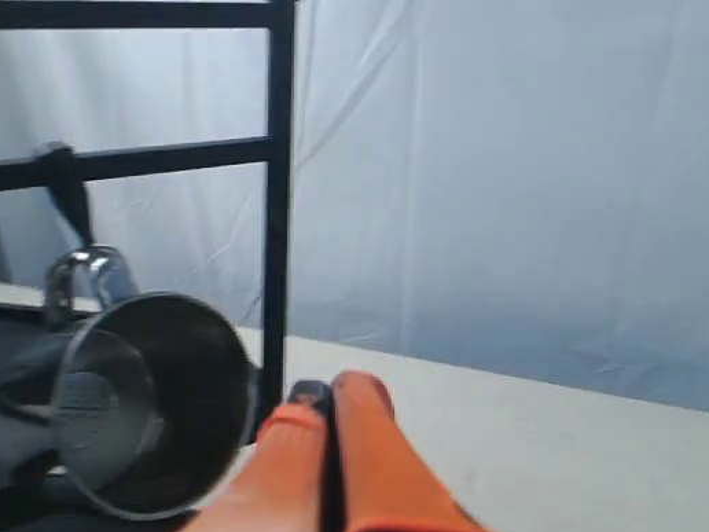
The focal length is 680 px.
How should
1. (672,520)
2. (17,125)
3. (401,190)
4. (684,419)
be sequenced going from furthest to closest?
1. (17,125)
2. (401,190)
3. (684,419)
4. (672,520)

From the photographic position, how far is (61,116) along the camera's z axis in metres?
0.877

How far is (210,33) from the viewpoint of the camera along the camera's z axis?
0.756 metres

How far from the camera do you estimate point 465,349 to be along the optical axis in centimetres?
81.7

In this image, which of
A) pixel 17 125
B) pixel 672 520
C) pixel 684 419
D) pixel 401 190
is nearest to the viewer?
pixel 672 520

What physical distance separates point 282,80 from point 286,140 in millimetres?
27

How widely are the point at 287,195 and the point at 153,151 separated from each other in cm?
6.5

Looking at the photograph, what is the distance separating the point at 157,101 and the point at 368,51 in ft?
0.920

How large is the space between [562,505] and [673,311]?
0.273 m

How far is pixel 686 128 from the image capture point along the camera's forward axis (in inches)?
25.36

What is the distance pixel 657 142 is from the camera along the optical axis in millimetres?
657

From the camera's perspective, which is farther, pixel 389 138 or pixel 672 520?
pixel 389 138

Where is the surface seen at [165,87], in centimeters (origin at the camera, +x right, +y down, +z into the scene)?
(-22.7, -21.5, 80.7)

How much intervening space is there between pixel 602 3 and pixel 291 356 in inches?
18.56

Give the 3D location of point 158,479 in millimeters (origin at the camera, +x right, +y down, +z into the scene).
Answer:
(-87, 95, 304)

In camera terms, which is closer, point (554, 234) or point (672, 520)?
point (672, 520)

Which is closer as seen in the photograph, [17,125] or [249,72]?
[249,72]

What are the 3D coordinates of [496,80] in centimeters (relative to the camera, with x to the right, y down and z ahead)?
(14.2, -18.6, 67.9)

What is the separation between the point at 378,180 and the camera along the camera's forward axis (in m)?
0.767

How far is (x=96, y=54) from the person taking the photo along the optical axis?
81.8 cm

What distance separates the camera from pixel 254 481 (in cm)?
8.1

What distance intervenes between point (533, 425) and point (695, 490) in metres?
0.139

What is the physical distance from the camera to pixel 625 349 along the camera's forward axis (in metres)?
0.752
